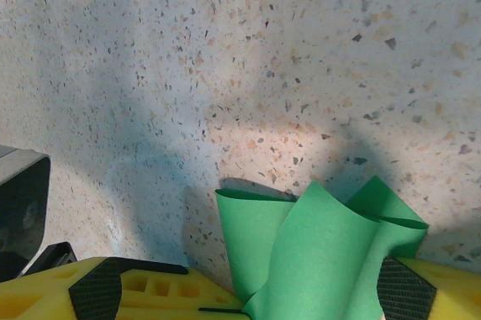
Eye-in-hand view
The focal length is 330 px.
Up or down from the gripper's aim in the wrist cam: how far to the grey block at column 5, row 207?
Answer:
Seen from the wrist camera, the grey block at column 5, row 207 sits off the gripper axis vertically, at 1.5 cm up.
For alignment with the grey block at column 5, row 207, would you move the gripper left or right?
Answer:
To bring the tool in line with the grey block at column 5, row 207, nudge it left.
